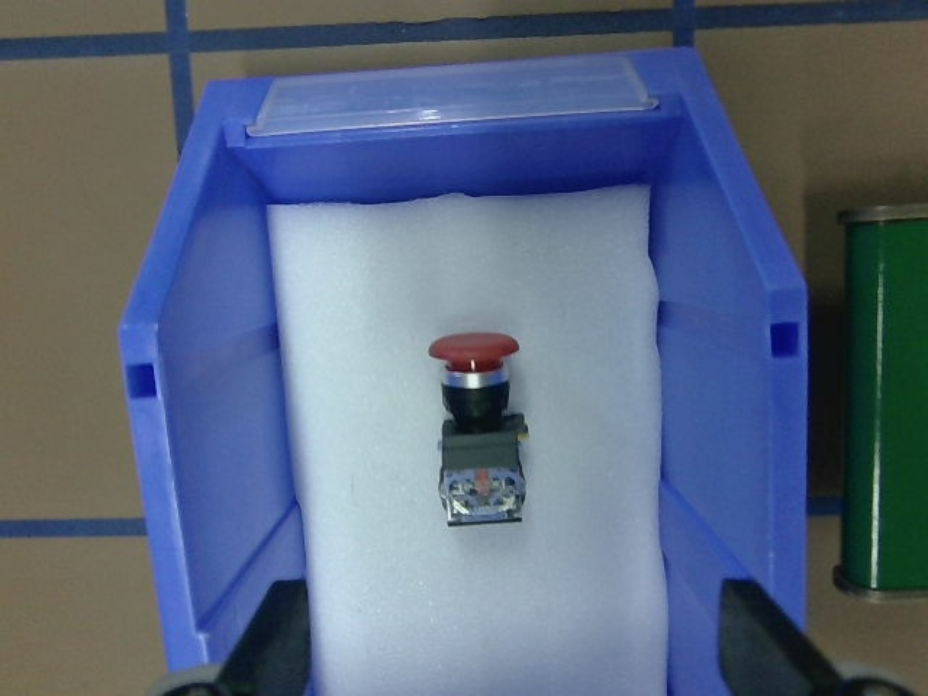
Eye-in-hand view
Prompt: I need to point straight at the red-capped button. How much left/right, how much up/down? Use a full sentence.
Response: Relative to where the gripper currently aims, the red-capped button lies 1.4 cm to the left and 4.4 cm up.

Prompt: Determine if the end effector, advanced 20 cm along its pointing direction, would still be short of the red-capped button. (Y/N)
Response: N

